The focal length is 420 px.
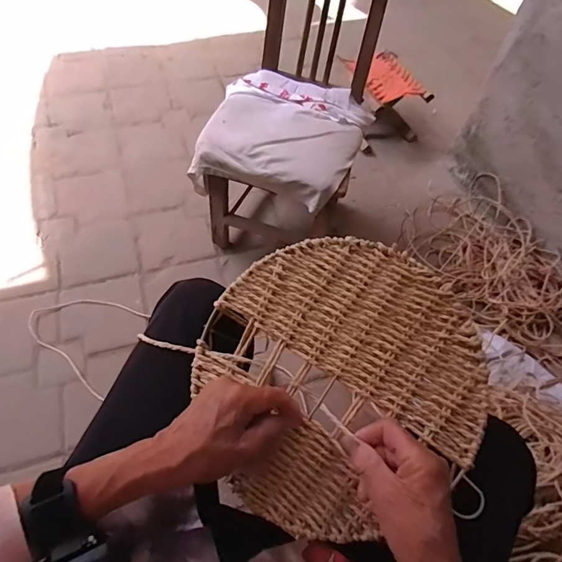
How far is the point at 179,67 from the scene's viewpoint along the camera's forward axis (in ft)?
5.57

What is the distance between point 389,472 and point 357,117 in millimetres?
874

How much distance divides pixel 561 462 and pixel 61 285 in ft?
3.91

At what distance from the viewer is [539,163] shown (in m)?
1.13

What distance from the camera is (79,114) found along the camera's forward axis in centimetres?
147.2

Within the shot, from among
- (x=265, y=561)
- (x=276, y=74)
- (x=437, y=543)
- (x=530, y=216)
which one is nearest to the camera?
(x=437, y=543)

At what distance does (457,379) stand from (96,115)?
59.21 inches

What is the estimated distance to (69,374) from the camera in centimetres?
96.9

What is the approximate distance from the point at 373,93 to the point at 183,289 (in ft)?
3.77

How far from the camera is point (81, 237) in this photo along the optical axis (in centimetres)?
118.8

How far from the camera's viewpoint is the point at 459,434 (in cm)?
39.4

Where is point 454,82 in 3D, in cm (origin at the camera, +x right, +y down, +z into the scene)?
(97.8, -111.5, 238.5)

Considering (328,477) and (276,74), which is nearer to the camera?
(328,477)

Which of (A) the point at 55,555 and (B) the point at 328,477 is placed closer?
(A) the point at 55,555

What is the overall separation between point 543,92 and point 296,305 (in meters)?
1.04

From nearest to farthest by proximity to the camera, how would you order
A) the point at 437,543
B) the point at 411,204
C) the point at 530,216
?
the point at 437,543 < the point at 530,216 < the point at 411,204

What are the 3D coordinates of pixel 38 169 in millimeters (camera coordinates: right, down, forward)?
(-736, -339, 1288)

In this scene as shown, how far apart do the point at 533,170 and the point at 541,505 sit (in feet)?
2.72

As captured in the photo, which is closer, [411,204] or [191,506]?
[191,506]

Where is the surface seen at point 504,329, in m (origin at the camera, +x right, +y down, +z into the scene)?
(0.598, 0.131, 1.134)

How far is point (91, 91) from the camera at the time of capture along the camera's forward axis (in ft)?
5.08

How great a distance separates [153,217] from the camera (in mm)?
1256

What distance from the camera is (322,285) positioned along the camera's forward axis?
440 millimetres
